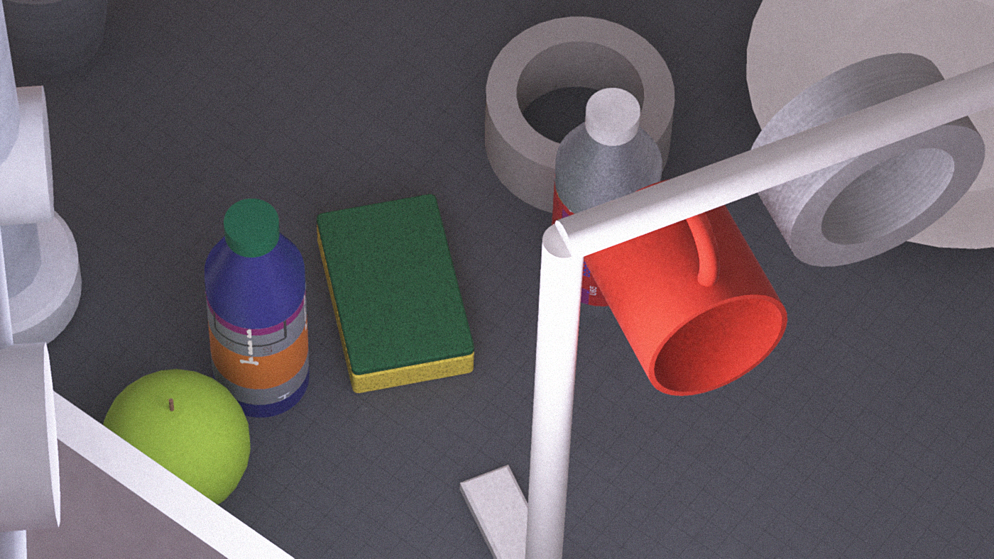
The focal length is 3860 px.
A grasp on the bottle located at (258, 311) requires a jaw opening of about 0.2 feet.
The distance from the camera to the bottle located at (258, 311) is 7.0 feet.
Between the sponge located at (395, 293) and the mug located at (691, 301), the nearer to the camera turns out to be the mug.
